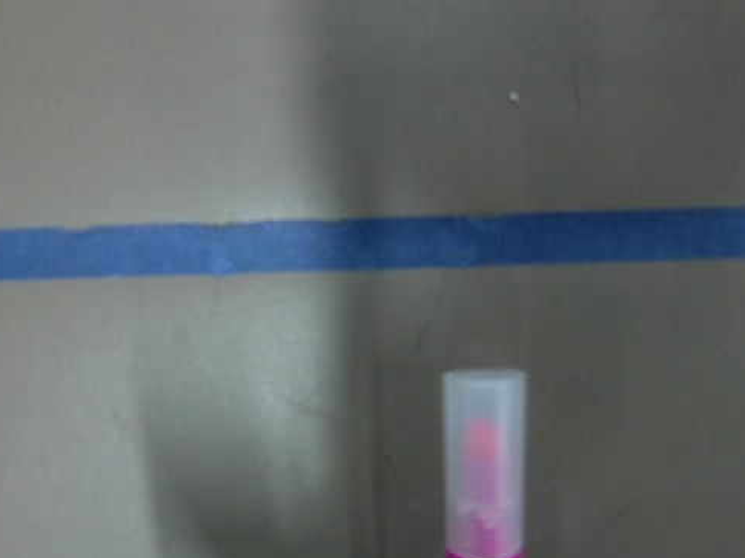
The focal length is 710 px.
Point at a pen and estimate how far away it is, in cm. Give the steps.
Position in the image: (483, 398)
Opposite edges: (447, 553), (521, 553)
Size in the image = 521 - 447 = 74 px
Physical size ≈ 1.5 cm
Distance from the camera = focal length * physical size / size in the image = 710 * 1.5 / 74 = 14.4 cm
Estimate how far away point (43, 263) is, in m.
0.145
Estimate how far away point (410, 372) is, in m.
0.149
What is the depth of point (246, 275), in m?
0.145
